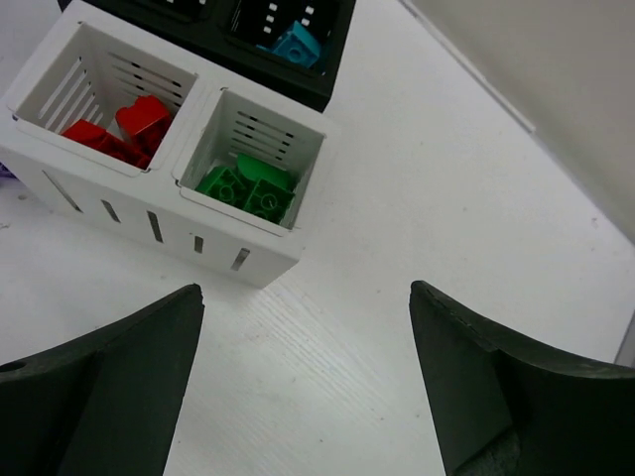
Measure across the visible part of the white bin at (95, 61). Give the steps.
Physical span ≈ 18.5 cm
Edges: (15, 81), (311, 220)
Span in the image = √((311 - 15)² + (220 - 81)²) = 327 px
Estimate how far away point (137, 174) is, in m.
0.22
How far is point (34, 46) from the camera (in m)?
0.35
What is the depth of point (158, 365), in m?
0.11
